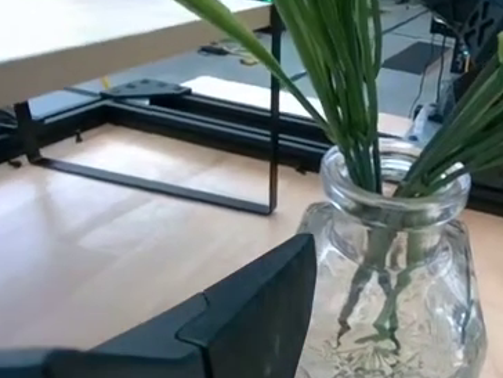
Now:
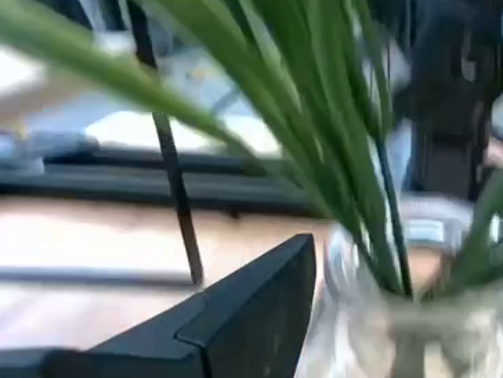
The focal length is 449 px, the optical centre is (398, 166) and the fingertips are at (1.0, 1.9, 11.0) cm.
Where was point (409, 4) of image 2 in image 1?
[481, 13]
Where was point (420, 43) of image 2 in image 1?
[483, 45]
